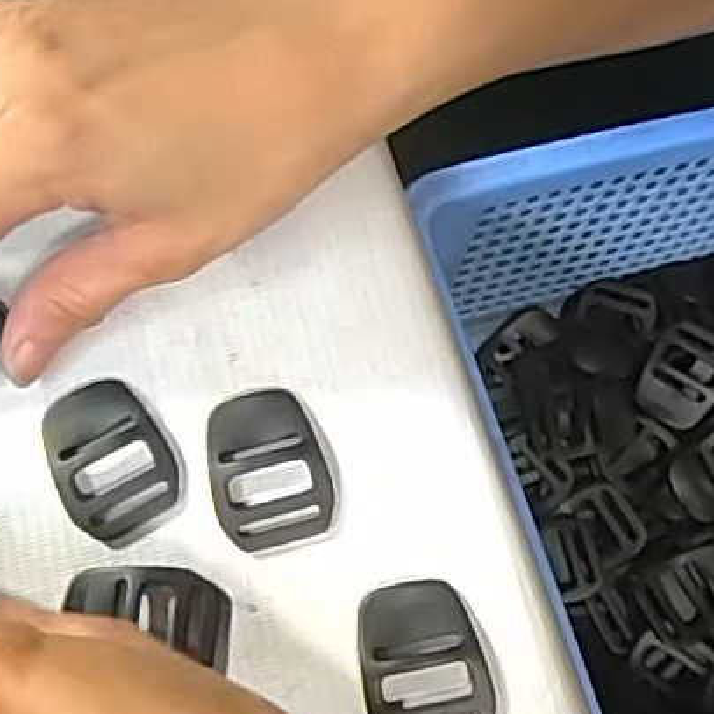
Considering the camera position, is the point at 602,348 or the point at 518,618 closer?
the point at 518,618

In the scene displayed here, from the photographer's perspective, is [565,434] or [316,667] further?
[565,434]

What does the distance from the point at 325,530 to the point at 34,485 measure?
7.6cm

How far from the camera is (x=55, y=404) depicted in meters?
0.26

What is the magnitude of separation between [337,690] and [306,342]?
0.284 feet

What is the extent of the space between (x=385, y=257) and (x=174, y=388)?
0.07 m

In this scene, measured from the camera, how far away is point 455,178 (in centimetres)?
31.1

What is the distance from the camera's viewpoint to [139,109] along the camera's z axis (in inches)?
8.12

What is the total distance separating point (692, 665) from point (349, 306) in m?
0.20

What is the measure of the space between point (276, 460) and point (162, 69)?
0.10 metres

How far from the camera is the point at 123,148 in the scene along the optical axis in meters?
0.21

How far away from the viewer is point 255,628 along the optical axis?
241mm

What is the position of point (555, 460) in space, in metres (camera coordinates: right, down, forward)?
(0.073, 0.039, 0.383)

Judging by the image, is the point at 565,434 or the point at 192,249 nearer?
the point at 192,249

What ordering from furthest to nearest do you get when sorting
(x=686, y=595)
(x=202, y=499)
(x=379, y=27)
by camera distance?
(x=686, y=595), (x=202, y=499), (x=379, y=27)

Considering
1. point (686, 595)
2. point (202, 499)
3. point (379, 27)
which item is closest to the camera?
point (379, 27)

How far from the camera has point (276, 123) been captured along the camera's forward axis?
0.707ft

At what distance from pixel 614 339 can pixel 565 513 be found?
71 mm

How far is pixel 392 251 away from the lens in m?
0.27

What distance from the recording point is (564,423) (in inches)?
15.41

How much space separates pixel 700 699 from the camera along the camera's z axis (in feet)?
1.18

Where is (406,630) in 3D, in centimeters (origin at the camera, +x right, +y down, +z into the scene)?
(1.1, 6.4, 23.7)

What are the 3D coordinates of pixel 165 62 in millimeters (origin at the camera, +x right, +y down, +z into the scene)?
(-41, -63, 211)
